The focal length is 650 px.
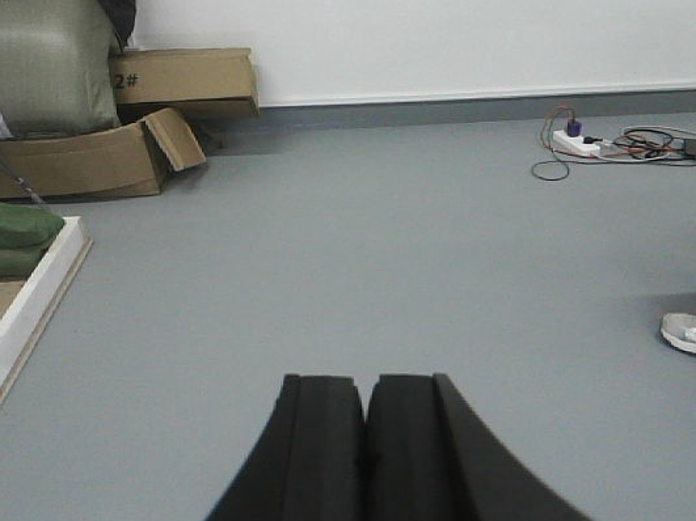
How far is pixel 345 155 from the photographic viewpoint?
250.1cm

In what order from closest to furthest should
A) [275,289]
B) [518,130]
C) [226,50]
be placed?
[275,289] < [226,50] < [518,130]

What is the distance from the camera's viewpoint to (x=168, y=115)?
90.03 inches

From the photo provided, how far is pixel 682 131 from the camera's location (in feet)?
8.458

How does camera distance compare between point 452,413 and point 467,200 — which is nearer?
point 452,413

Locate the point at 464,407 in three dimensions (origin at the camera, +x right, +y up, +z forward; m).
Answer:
(0.022, -0.028, 0.125)

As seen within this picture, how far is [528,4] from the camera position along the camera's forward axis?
248.2 cm

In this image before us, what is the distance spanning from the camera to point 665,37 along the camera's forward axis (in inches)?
101.60

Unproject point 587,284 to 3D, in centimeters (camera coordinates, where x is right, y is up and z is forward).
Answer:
(63.5, -6.4, 171.6)

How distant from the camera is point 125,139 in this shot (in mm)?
2125

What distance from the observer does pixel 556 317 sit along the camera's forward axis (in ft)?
5.258

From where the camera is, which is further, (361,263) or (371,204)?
(371,204)

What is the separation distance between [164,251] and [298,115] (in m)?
1.009

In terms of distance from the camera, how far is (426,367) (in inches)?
56.50

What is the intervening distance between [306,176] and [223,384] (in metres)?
1.084

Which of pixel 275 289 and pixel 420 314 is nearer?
pixel 420 314

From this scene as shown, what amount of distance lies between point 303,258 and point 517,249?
621 millimetres

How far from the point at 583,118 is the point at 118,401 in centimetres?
218.1

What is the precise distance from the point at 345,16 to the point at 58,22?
100.7 centimetres

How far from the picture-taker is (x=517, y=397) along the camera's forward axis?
1.376 m

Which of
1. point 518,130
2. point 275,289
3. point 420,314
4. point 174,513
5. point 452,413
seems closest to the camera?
point 452,413

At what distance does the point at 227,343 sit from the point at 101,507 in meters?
0.470

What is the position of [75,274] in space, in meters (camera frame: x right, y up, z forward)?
(-0.761, -0.038, 1.853)
